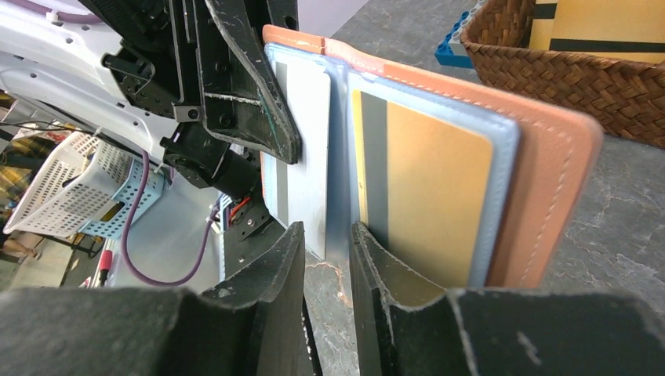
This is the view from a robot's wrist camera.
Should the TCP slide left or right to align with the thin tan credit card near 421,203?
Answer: Right
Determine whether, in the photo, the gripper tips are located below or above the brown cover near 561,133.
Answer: Below
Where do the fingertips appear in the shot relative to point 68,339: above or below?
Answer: Above
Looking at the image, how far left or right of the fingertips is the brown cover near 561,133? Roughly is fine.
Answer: Right by 5 centimeters
